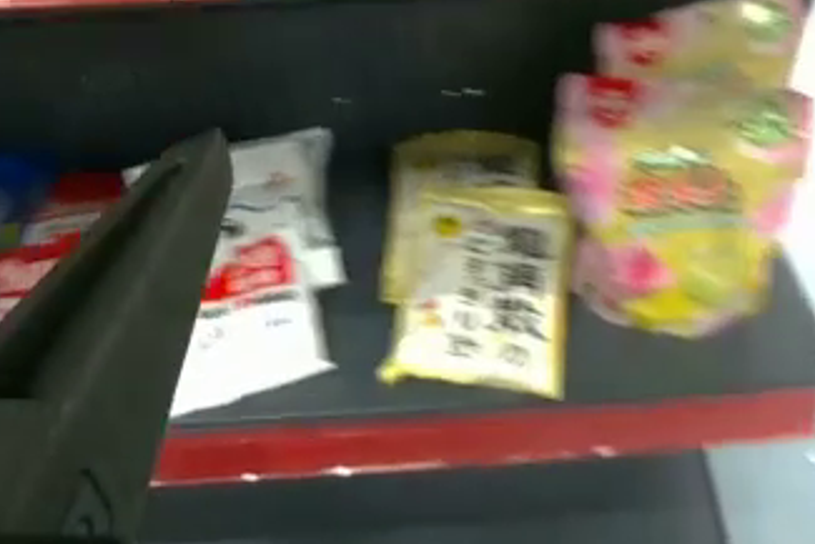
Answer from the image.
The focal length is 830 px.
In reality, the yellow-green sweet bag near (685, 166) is 15 cm wide.
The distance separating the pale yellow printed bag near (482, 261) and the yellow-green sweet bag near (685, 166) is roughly 19 cm.
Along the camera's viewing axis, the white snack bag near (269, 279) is 66 cm out.
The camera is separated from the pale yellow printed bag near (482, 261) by 69 cm.
